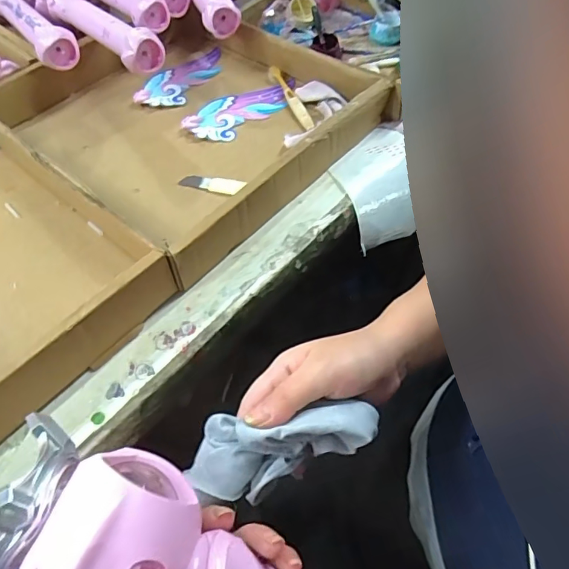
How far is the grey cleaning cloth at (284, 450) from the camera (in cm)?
30.5
